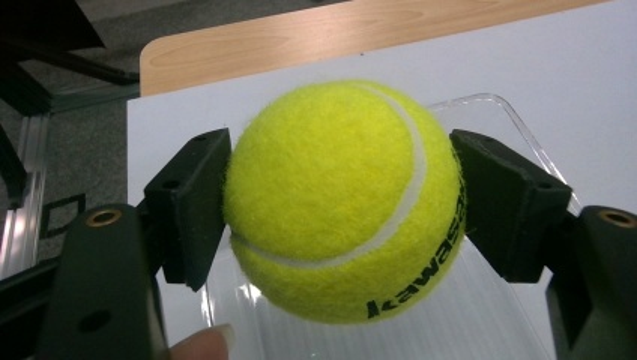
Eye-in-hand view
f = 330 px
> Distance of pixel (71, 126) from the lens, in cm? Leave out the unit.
108.1
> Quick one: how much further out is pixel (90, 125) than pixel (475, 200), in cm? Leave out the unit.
98.9
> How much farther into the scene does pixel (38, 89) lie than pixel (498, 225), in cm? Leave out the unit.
98.1
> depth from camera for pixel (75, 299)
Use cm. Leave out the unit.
5.4
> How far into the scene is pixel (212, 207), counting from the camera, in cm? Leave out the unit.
9.1
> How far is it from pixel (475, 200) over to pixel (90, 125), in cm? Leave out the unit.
129.2
